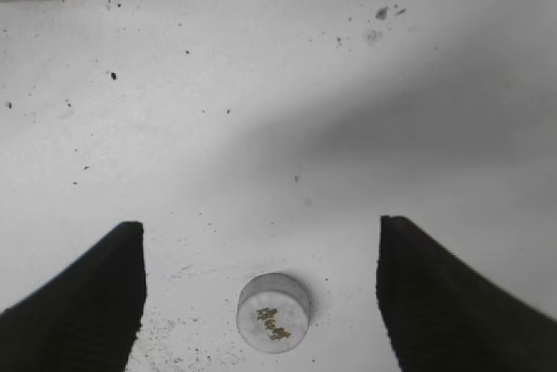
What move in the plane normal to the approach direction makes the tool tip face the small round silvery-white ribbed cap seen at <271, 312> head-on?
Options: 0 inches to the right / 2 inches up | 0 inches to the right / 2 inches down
0 inches to the right / 2 inches down
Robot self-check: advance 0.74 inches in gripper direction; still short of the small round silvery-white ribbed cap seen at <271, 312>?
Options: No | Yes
Yes
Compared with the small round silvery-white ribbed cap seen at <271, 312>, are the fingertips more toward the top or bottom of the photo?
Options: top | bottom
top
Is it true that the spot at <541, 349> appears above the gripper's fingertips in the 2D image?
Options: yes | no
no
